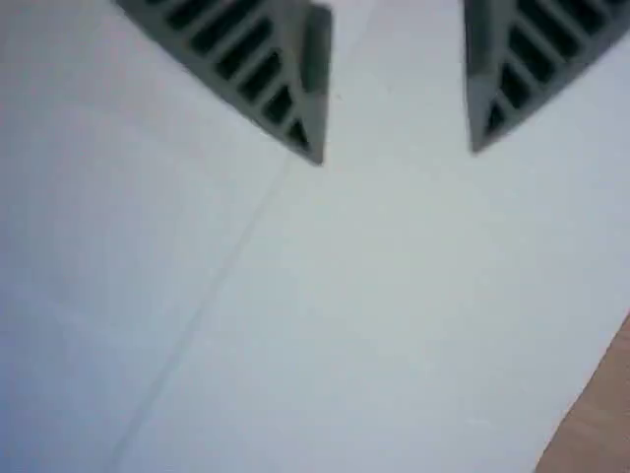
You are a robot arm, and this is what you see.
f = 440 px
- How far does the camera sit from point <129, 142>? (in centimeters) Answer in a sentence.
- Along the camera's viewing axis, point <129, 142> is 27 cm out.
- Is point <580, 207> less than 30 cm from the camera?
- yep
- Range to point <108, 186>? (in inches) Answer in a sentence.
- Point <108, 186> sits 11 in from the camera.
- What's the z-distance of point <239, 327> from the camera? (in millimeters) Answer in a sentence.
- Point <239, 327> appears at a camera distance of 253 mm.
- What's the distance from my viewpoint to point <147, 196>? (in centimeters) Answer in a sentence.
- The camera is separated from point <147, 196> by 27 cm.
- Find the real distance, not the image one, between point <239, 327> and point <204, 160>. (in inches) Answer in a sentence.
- The segment joining point <239, 327> and point <204, 160> has a length of 4 in.
